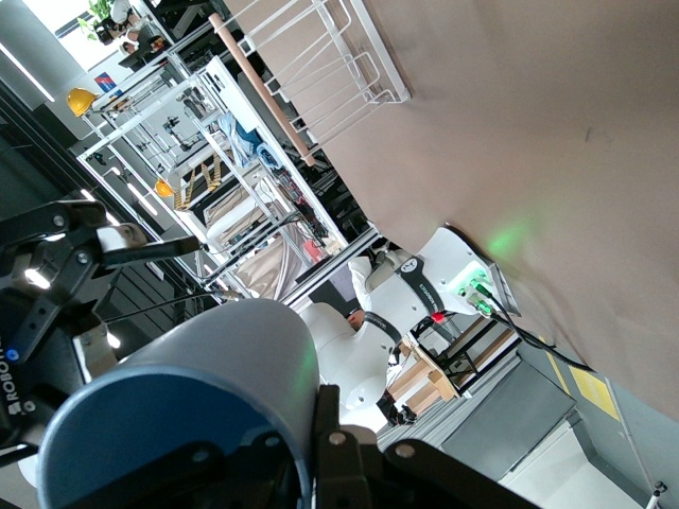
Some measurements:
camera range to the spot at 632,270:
455 mm.
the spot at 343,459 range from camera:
107 mm.
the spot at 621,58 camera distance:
312 mm.
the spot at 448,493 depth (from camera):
92 mm.
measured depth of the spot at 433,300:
809 mm.
